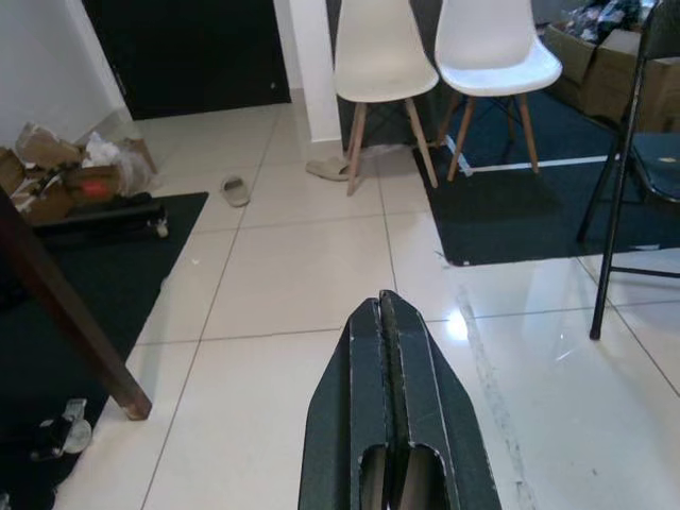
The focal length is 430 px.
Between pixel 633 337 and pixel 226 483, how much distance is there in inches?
37.83

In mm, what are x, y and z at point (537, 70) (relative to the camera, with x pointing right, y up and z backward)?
(672, 647, -1529)

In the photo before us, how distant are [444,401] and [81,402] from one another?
1.033 m

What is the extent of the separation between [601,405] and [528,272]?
413mm

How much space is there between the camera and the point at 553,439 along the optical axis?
0.862 metres

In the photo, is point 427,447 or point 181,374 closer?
point 427,447

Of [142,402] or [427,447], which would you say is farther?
[142,402]

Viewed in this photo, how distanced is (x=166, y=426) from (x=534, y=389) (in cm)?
79.7

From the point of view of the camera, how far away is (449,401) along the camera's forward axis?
75mm

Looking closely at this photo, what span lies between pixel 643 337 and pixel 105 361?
1176mm

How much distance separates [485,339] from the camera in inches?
41.75

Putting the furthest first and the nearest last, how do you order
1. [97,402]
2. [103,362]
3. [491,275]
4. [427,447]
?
[491,275], [97,402], [103,362], [427,447]

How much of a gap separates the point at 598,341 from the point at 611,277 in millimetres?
252

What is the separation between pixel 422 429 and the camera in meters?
0.067

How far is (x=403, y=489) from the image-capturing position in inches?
2.82

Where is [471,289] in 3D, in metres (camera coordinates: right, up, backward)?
(0.343, -0.094, -1.194)

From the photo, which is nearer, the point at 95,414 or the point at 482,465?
the point at 482,465

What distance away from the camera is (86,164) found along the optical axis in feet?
5.409

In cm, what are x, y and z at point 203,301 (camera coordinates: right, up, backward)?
(-40.0, -13.0, -123.3)

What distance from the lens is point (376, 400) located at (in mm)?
72

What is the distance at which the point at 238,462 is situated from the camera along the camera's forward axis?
0.864 metres

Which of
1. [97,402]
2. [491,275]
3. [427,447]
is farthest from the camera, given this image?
[491,275]

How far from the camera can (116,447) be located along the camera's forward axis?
0.905m
